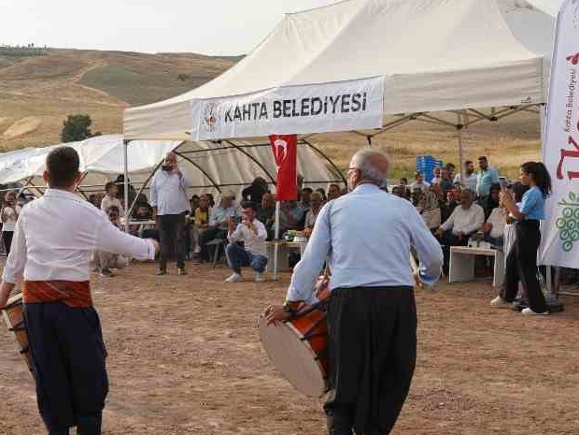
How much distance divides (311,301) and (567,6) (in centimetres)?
700

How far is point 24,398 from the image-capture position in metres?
7.83

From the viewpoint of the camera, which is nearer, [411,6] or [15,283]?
[15,283]

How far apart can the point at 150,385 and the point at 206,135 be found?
9384mm

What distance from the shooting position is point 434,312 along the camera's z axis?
12.7m

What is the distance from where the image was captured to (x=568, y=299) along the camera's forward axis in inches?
546

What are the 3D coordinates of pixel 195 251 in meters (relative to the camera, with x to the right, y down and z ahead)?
(-1.85, 0.66, 21.02)

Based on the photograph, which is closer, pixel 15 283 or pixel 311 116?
pixel 15 283

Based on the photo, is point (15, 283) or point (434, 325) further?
point (434, 325)

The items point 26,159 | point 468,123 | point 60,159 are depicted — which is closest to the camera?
point 60,159

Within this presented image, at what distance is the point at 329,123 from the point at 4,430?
361 inches

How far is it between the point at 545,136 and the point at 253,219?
6.17 metres

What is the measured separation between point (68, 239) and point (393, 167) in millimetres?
39482

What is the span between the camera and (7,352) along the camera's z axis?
33.0 ft

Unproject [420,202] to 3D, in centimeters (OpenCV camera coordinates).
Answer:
(212, -24, 1799)

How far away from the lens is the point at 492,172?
17684 millimetres

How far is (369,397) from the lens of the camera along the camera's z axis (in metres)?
5.86

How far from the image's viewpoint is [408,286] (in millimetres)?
5878

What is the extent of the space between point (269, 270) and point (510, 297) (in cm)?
556

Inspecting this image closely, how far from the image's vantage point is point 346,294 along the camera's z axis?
578 centimetres

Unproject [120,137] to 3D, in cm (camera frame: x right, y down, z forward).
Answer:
(-385, -180, 2414)

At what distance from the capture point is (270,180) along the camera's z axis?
74.4ft

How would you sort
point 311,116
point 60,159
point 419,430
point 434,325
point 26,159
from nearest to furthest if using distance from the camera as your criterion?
1. point 60,159
2. point 419,430
3. point 434,325
4. point 311,116
5. point 26,159
